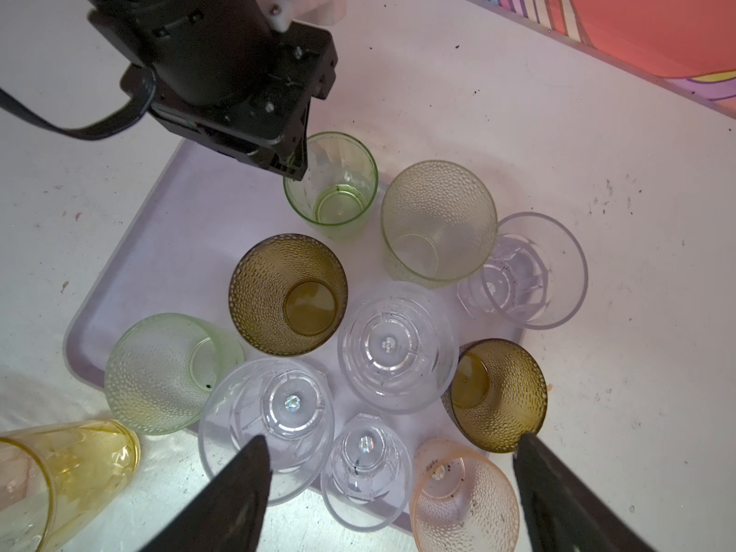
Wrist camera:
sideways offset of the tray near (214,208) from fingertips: 18 centimeters left
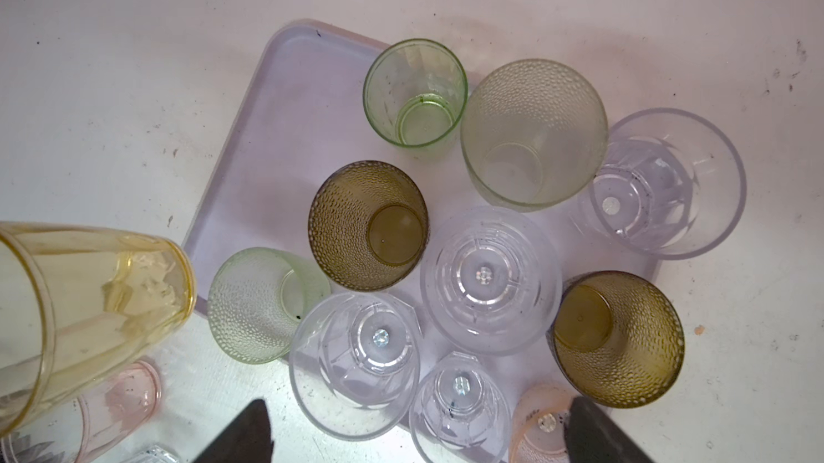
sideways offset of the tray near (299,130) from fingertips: 11 centimeters left
